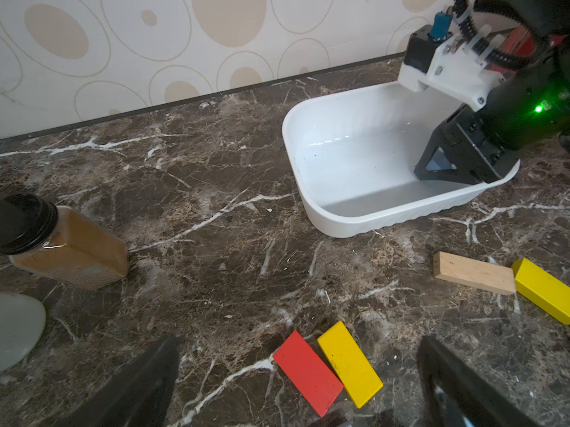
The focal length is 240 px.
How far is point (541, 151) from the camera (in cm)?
34.3
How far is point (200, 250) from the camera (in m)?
0.27
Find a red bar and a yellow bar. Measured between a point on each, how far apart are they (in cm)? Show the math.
Red bar: at (308, 372), depth ≈ 20.8 cm
Yellow bar: at (349, 363), depth ≈ 21.2 cm
Gap across the image ≈ 3.7 cm
Depth gap = 21.2 - 20.8 = 0.4 cm
Straight-line distance = sqrt(gap across the image^2 + depth gap^2) = sqrt(3.7^2 + 0.4^2) = 3.7 cm
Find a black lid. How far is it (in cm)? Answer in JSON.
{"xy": [16, 223], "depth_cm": 17.2}
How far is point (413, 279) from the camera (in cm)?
26.0
